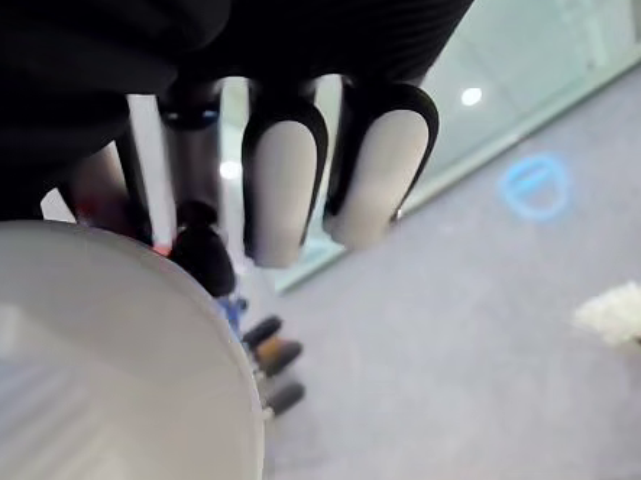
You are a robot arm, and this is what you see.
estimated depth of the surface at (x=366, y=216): 11 cm
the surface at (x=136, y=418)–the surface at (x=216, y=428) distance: 1 cm
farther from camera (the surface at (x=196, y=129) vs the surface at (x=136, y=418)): the surface at (x=196, y=129)
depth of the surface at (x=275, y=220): 10 cm
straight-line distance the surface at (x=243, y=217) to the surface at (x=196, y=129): 2 cm
